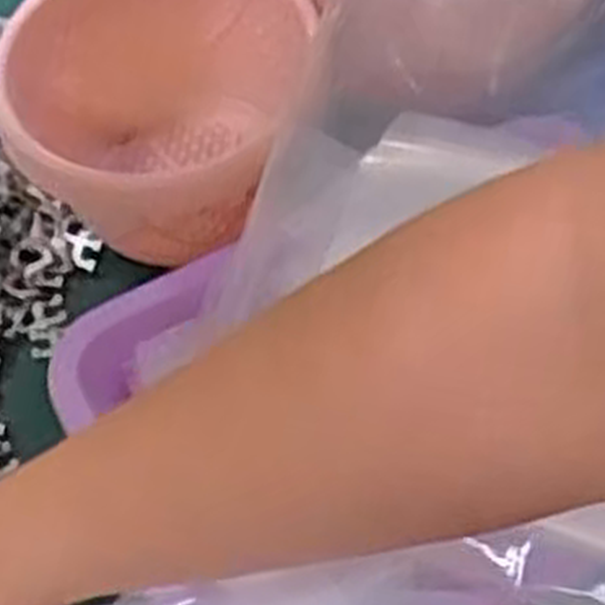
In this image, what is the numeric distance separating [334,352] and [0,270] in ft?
1.06

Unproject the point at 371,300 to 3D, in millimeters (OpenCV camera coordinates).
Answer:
(18, 0, 319)

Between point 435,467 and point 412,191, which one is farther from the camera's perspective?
point 412,191

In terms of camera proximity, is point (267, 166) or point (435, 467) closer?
point (435, 467)

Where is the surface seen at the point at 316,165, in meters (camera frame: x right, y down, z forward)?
(0.006, -0.057, 0.516)

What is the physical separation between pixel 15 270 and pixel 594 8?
0.30 meters

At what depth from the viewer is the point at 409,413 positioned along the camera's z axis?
302 mm

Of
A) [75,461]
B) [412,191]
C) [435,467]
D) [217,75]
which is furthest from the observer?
[217,75]

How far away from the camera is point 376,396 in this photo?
1.006 feet

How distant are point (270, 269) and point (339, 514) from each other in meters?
0.19

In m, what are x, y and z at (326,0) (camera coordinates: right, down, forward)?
(0.011, -0.134, 0.561)

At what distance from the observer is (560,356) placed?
290 millimetres

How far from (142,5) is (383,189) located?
17.7cm

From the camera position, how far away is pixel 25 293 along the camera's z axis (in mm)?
599

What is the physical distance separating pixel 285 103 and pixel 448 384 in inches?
13.16

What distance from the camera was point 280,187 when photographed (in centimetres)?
51.2

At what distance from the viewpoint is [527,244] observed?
0.960 ft

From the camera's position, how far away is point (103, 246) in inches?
23.94

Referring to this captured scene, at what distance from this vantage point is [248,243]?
1.669ft

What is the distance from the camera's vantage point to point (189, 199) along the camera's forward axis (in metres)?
0.54

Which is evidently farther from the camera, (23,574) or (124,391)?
(124,391)

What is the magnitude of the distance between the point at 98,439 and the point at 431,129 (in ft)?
0.77

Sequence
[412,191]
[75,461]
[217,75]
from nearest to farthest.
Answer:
[75,461] → [412,191] → [217,75]
